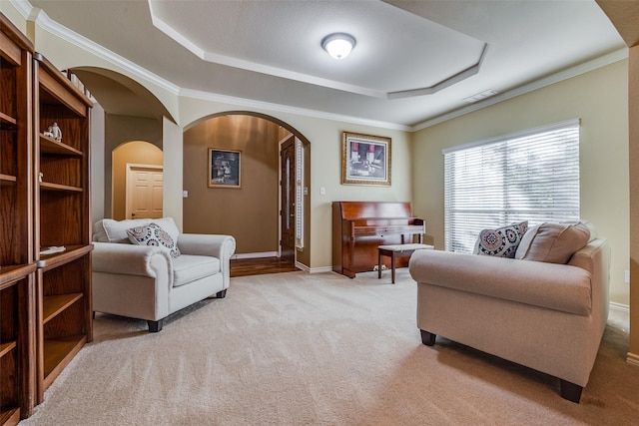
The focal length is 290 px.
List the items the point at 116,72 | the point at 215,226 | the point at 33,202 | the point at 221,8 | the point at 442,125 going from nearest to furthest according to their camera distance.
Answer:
the point at 33,202, the point at 221,8, the point at 116,72, the point at 442,125, the point at 215,226

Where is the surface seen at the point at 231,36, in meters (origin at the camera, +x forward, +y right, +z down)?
(2.51, -0.76, -1.52)

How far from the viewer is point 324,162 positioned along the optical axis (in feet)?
14.4

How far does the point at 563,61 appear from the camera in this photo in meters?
2.84

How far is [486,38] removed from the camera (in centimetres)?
241

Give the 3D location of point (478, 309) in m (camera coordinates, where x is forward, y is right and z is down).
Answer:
(1.70, 0.93, 0.56)

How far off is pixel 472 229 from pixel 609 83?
6.76 ft

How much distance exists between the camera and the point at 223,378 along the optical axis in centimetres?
160

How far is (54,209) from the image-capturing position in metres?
1.98

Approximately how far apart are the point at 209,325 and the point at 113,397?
89cm

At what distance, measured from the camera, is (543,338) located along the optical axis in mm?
1461

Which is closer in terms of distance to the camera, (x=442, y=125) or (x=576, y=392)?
(x=576, y=392)

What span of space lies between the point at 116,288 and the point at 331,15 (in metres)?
2.68

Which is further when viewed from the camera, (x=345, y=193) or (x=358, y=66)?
(x=345, y=193)

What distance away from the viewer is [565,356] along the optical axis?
4.58 feet

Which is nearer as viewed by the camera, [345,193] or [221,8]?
[221,8]

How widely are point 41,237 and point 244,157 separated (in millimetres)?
3943

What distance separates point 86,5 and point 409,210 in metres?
4.35

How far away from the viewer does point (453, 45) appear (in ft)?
8.71

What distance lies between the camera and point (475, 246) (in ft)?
6.22

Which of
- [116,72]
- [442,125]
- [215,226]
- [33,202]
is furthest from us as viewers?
[215,226]

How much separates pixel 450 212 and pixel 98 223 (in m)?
4.34

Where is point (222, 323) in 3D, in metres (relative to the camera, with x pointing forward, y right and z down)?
(2.36, -0.79, 0.90)
